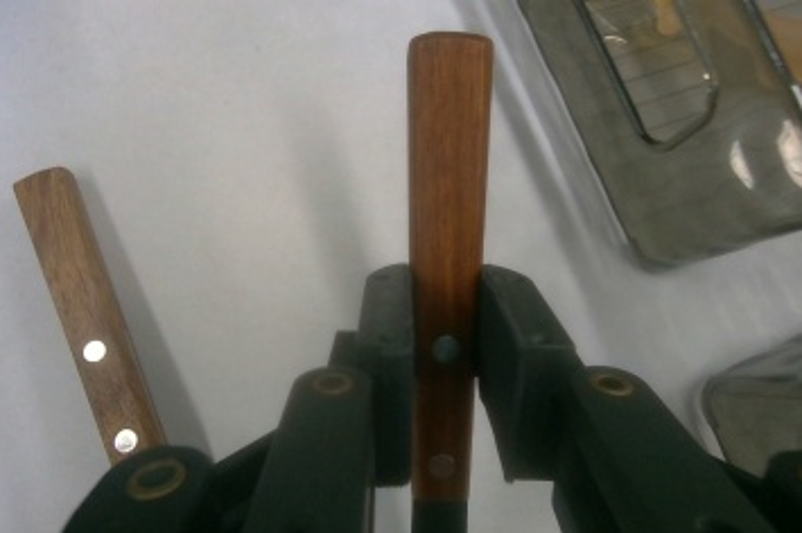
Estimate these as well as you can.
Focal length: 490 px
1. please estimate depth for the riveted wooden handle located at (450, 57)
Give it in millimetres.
Approximately 79 millimetres.
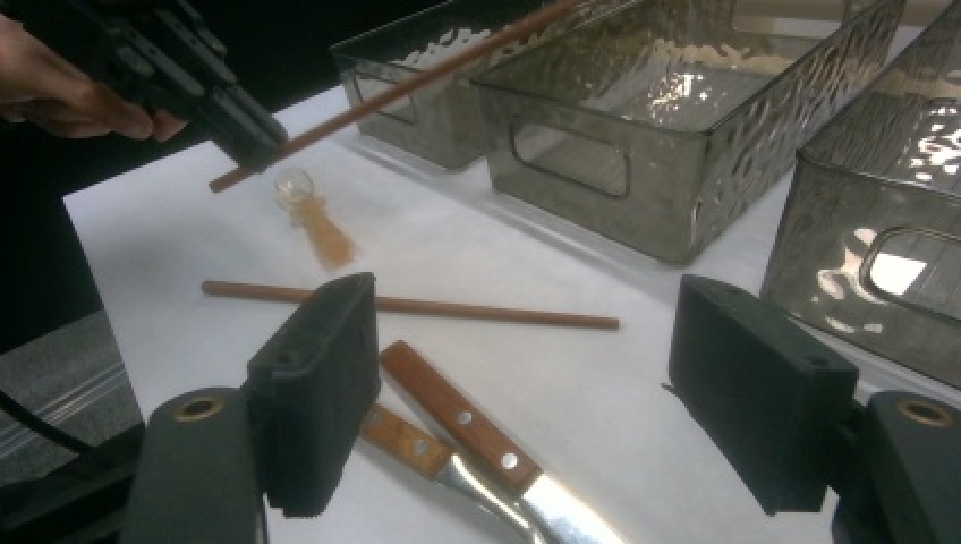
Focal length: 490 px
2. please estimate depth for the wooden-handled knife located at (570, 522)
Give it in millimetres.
Approximately 163 millimetres.
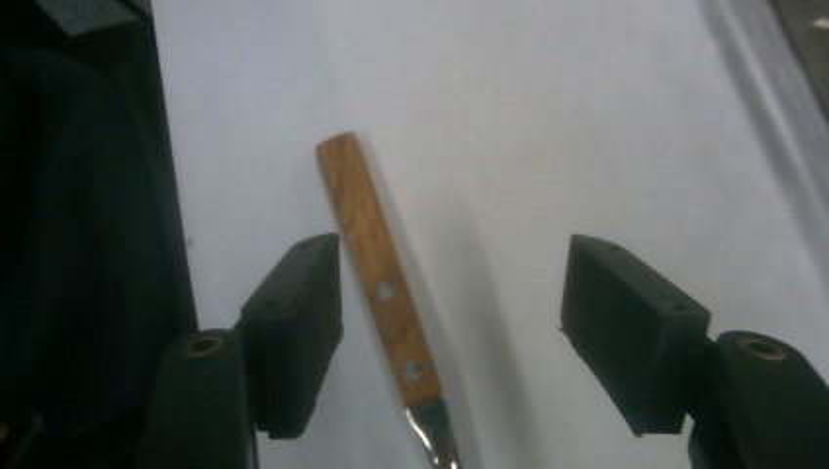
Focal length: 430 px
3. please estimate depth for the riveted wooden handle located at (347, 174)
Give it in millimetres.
Approximately 154 millimetres.
